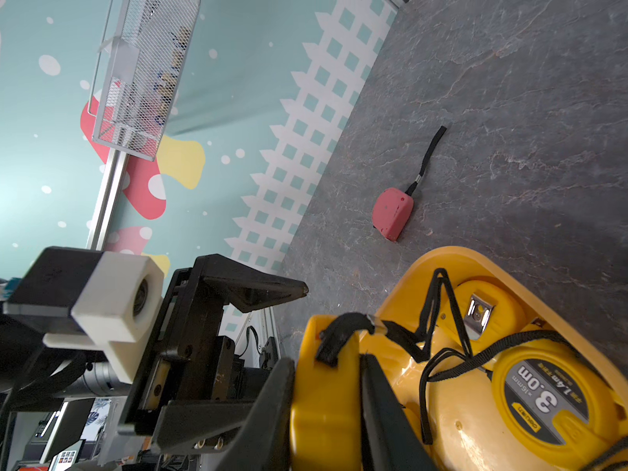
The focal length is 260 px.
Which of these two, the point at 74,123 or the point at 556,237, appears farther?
the point at 74,123

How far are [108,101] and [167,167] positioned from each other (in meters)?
0.203

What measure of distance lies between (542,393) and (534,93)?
24.3cm

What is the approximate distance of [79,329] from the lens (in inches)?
4.95

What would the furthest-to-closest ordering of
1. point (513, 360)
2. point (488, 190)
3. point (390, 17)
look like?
point (390, 17)
point (488, 190)
point (513, 360)

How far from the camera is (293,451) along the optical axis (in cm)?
7.1

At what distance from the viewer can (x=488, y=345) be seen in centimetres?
19.6

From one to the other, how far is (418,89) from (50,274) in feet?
1.506

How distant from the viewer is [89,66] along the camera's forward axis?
19.77 inches

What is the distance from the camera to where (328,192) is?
0.589 meters

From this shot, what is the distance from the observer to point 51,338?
13.2 centimetres

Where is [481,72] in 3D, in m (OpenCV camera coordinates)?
(0.203, -0.184, 0.303)

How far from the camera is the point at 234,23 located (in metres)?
0.518

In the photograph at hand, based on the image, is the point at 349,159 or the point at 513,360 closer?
the point at 513,360

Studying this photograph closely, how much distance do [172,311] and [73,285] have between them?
3.00 inches

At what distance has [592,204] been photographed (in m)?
0.181

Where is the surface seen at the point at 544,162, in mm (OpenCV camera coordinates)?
(200, -59, 217)

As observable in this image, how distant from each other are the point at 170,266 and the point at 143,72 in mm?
439

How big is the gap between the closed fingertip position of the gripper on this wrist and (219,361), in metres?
0.143

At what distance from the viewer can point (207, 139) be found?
23.46 inches

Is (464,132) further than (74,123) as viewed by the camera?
No

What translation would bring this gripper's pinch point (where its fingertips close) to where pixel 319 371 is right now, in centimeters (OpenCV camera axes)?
(-0.3, -1.0, -1.7)

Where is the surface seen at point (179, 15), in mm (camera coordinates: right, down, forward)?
(-200, -309, 396)

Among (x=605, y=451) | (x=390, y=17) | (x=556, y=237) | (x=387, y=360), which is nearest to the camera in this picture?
(x=605, y=451)

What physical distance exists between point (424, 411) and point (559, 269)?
0.522 feet

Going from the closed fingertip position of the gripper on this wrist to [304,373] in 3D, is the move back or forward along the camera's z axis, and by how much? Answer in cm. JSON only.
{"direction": "back", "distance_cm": 1.7}

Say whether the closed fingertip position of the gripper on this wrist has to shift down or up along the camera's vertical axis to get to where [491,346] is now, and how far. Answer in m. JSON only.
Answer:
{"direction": "down", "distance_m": 0.027}
